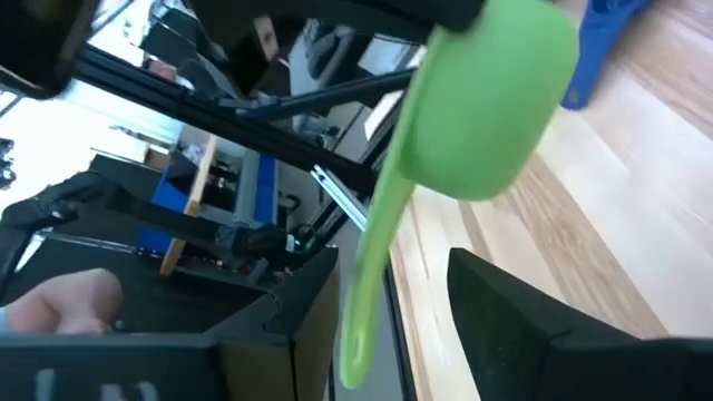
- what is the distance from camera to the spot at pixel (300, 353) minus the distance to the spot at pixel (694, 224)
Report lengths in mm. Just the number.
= -156
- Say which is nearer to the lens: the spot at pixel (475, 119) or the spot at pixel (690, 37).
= spot at pixel (475, 119)
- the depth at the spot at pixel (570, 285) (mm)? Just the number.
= 274
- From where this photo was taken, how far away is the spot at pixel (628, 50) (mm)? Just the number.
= 294
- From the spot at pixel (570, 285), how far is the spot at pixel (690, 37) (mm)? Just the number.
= 198
